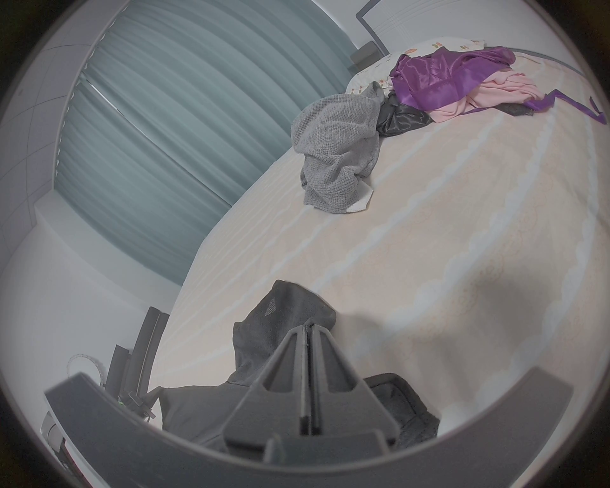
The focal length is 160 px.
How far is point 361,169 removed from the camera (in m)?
0.208

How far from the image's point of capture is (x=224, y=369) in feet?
0.642

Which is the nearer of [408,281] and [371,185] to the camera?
[408,281]

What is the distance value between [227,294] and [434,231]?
366 millimetres

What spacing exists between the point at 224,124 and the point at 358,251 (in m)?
1.400

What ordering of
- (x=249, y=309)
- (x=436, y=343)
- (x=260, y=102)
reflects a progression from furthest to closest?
(x=260, y=102) > (x=249, y=309) > (x=436, y=343)

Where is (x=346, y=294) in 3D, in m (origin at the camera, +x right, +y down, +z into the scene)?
(0.039, 0.046, 0.146)

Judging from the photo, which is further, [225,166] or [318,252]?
[225,166]

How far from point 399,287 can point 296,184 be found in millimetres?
363

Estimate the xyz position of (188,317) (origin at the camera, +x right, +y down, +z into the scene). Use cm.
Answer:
(-38.8, 24.6, 45.2)

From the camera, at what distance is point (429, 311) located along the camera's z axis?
9.2 cm

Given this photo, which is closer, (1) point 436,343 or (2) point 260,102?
(1) point 436,343

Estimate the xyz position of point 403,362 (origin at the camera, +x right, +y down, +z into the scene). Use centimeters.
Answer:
(6.6, 7.9, 8.4)

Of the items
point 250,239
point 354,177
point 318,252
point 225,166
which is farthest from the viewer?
point 225,166

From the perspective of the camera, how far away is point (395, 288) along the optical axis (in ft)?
0.387

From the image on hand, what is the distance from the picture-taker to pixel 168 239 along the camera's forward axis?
1.576 metres

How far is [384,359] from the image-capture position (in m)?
0.094

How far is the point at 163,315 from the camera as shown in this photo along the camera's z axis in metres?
1.648

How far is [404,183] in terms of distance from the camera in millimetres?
170

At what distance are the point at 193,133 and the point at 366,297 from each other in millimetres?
1550

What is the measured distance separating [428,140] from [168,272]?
2.763 meters

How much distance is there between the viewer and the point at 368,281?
0.139 metres
